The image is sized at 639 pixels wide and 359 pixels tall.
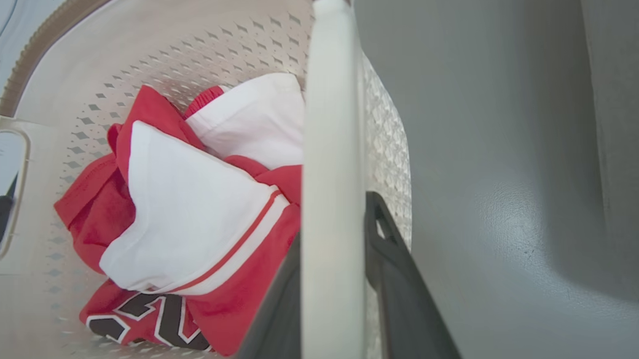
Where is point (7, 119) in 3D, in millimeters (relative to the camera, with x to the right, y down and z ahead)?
(-224, -43, 217)

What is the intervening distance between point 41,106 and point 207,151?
12.4 cm

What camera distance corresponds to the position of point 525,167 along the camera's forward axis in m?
0.198

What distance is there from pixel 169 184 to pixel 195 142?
0.034 metres

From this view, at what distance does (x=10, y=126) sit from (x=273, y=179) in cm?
19.7

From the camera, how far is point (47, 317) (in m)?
0.227

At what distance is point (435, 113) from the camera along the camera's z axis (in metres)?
0.211

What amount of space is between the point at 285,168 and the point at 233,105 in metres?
0.057

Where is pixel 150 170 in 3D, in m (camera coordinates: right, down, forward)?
(-0.119, -0.007, 0.218)

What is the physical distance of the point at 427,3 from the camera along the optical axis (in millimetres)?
211

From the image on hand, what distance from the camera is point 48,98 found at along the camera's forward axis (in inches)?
8.66

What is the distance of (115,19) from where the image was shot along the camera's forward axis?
0.182 metres

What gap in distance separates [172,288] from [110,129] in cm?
13.7

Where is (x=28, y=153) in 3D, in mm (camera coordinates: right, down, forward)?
(-216, -19, 227)

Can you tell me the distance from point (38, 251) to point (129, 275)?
7.8cm

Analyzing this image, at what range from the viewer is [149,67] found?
8.74 inches

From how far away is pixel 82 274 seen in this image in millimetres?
253

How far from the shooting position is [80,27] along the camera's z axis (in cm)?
18.5
